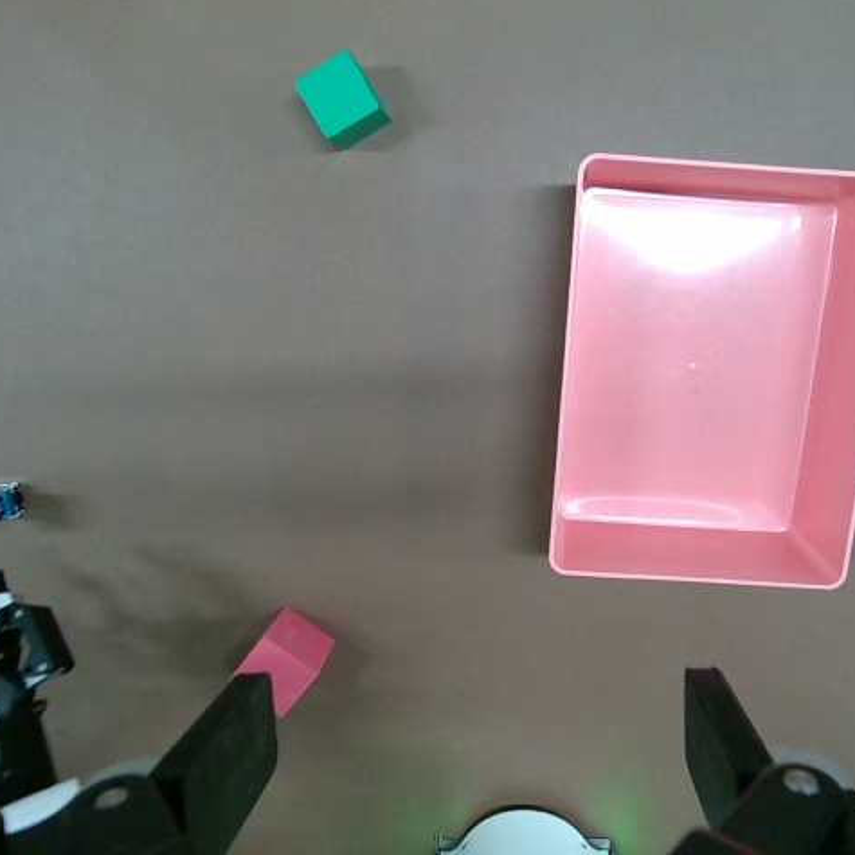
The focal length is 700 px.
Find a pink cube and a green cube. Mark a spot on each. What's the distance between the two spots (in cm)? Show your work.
Pink cube: at (292, 652), depth ≈ 63.4 cm
Green cube: at (335, 90), depth ≈ 52.6 cm
Gap across the image ≈ 46.7 cm
Depth gap = 63.4 - 52.6 = 10.8 cm
Total distance = sqrt(gap across the image^2 + depth gap^2) = sqrt(46.7^2 + 10.8^2) = 47.9 cm
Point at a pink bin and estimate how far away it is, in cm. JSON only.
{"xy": [728, 324], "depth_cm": 61.4}
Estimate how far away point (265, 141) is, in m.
0.58
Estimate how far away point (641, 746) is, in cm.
71.4
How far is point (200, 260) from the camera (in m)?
0.61
